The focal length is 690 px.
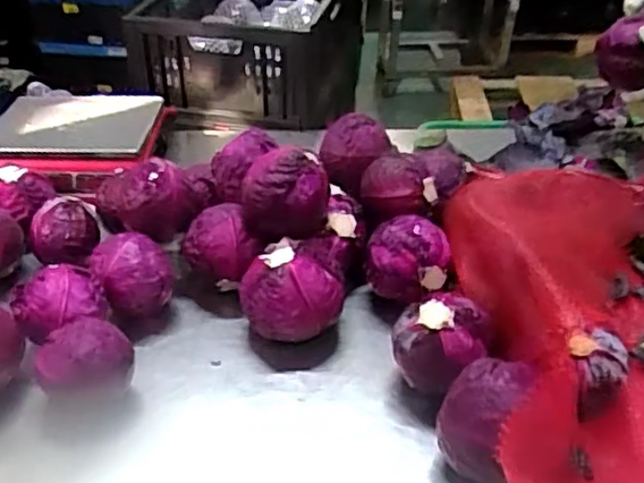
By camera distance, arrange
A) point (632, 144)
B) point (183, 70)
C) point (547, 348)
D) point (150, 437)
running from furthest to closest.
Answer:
point (183, 70), point (632, 144), point (150, 437), point (547, 348)

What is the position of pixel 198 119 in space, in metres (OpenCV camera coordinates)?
(-0.266, -0.262, 1.472)

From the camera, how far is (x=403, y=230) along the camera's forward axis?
36.64 inches

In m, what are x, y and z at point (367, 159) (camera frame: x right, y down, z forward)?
(0.067, -0.122, 1.042)

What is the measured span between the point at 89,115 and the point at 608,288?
3.164 ft

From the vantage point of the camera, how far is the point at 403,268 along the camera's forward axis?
3.026ft

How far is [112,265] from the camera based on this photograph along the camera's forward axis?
2.999 feet

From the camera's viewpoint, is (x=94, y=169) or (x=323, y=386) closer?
(x=323, y=386)

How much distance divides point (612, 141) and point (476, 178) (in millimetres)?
390

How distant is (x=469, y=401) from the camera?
71.0 centimetres

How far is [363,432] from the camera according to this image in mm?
810

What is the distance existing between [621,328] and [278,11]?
1.154 metres

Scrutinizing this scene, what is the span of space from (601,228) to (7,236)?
2.818 ft

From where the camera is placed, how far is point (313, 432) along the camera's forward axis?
816mm

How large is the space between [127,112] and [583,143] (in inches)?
33.97

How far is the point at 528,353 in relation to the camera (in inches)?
29.53

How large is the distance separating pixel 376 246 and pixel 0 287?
23.06 inches

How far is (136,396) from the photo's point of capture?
86.3 centimetres

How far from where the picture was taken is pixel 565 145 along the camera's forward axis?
1.355 meters

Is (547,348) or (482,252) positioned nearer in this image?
(547,348)

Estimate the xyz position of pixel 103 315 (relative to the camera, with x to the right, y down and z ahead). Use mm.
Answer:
(-284, 97, 869)

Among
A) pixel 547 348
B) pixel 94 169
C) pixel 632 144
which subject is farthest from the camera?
pixel 632 144

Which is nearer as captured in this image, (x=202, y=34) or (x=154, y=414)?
(x=154, y=414)
